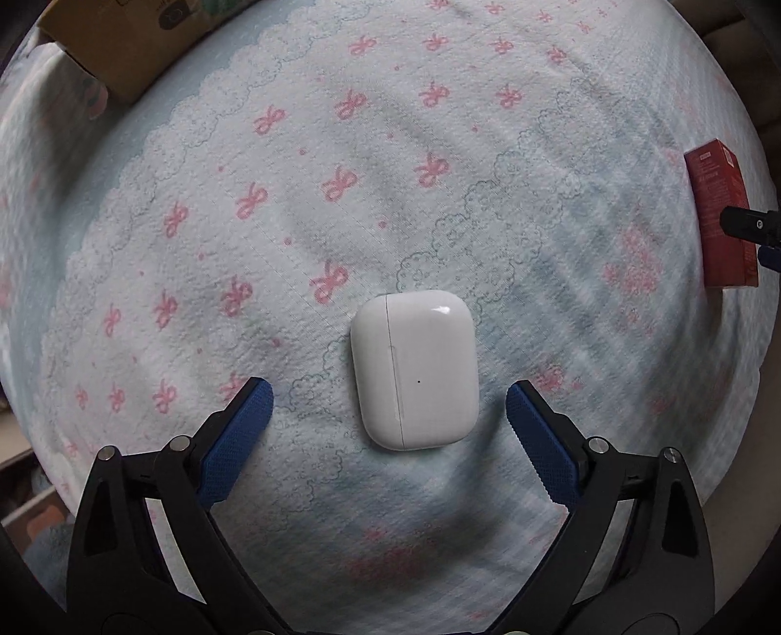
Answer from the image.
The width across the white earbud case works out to 42 millimetres.
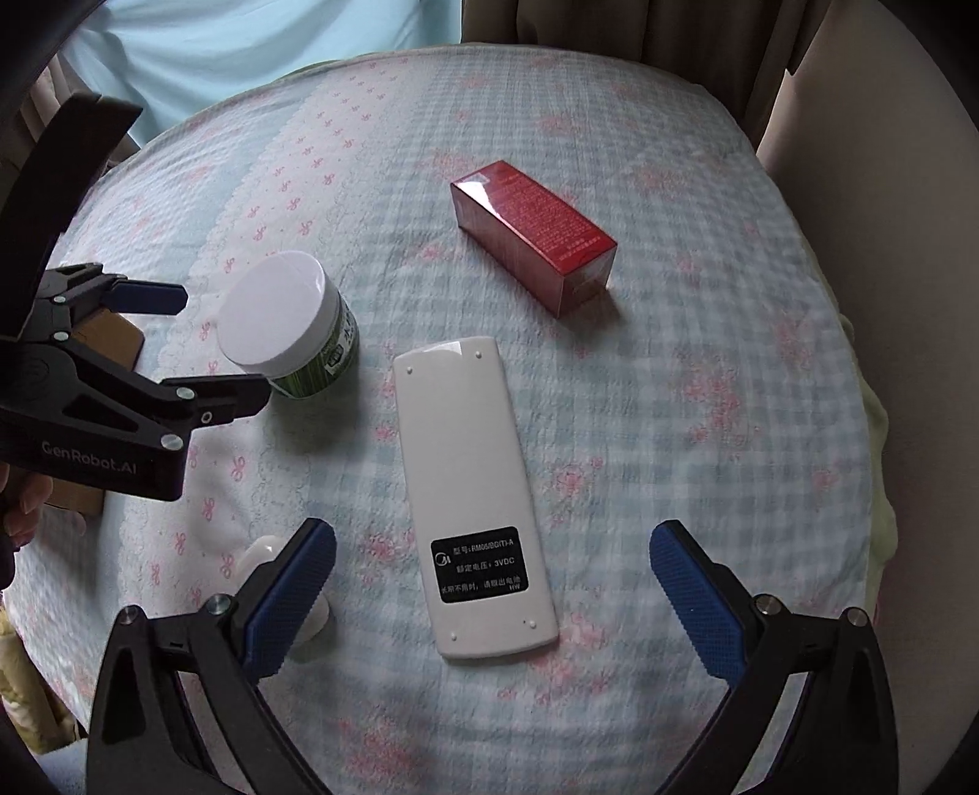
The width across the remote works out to 57 millimetres.
